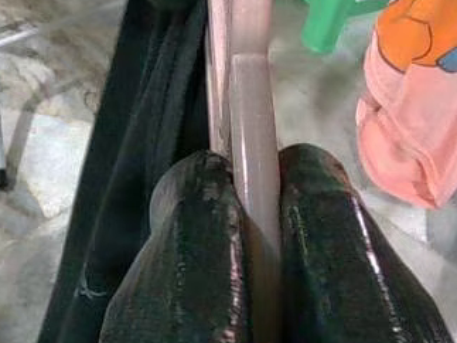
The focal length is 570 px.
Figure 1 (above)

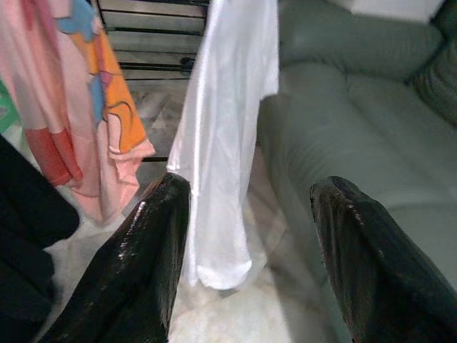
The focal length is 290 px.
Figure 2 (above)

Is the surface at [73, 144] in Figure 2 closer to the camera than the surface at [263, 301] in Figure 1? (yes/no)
no
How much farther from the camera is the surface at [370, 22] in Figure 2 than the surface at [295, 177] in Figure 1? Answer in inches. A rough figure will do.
32 in
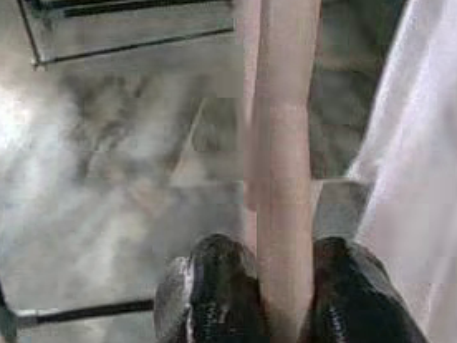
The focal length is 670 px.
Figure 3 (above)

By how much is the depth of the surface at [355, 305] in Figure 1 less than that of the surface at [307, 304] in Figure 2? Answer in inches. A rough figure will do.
29 in
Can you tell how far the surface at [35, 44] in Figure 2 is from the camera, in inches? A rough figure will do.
approximately 16 in
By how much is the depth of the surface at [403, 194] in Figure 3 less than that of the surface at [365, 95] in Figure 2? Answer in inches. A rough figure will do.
14 in
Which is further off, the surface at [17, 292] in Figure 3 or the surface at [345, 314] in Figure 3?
the surface at [17, 292] in Figure 3
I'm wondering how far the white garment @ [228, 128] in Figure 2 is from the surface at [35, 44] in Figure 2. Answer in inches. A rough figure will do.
approximately 12 in
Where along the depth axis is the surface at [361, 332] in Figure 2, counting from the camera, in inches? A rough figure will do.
approximately 3 in
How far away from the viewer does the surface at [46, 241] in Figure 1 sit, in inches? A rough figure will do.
approximately 38 in
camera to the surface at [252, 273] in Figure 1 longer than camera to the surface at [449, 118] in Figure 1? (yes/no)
no
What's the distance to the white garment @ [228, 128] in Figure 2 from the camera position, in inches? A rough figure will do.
approximately 19 in
